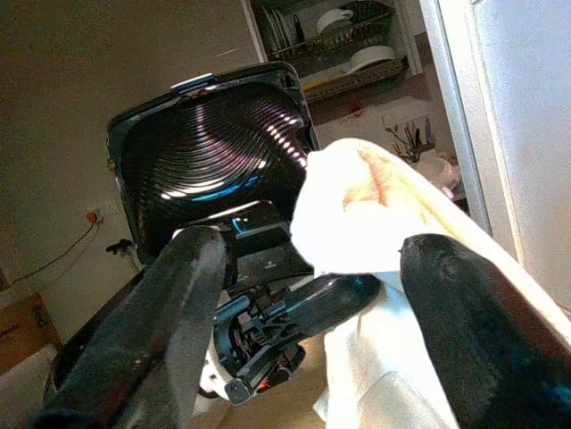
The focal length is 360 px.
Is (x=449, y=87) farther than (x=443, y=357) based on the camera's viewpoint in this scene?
Yes

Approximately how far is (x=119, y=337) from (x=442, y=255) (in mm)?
69

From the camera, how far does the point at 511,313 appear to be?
0.062 m

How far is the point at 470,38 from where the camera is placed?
1.087ft

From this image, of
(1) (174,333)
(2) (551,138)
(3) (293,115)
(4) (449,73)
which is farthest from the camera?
(3) (293,115)

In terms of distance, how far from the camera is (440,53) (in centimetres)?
37.3

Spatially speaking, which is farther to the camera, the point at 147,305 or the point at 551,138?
the point at 551,138

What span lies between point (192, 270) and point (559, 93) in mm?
288

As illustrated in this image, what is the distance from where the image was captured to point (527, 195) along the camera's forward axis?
301mm

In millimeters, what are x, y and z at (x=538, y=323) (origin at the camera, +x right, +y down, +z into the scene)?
(42, 19, 60)

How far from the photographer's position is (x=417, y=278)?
0.298ft

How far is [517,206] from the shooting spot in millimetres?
316

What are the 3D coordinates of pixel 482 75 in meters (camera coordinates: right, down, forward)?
(0.185, -0.127, 0.336)

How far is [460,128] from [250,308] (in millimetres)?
287

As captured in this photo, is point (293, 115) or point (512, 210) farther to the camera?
point (293, 115)

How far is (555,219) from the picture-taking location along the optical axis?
27.7 centimetres

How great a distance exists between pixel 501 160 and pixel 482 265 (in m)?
0.299

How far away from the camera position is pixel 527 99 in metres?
0.281

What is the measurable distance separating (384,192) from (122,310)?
10.2 centimetres

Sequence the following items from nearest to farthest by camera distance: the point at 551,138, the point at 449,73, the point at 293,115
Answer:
the point at 551,138 → the point at 449,73 → the point at 293,115

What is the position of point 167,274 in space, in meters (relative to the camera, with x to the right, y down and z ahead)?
(-0.025, 0.013, 0.074)

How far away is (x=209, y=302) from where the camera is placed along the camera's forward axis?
0.084 m

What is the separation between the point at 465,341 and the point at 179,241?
6.6 centimetres
